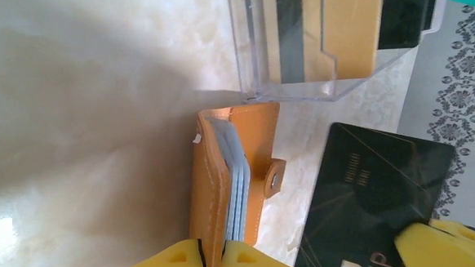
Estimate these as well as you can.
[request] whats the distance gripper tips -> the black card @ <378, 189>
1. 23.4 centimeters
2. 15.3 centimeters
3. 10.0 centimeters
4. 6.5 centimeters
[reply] 3
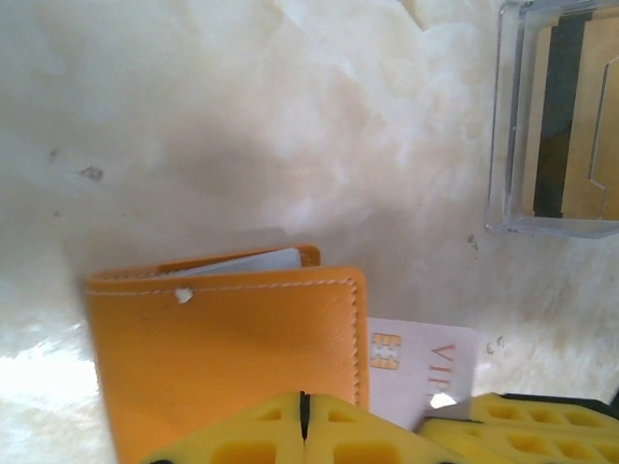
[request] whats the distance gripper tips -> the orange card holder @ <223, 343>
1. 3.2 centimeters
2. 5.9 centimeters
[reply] 1
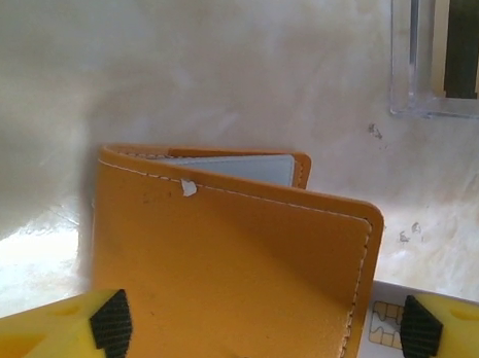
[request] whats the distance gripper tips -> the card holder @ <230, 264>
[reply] 1.5 centimeters
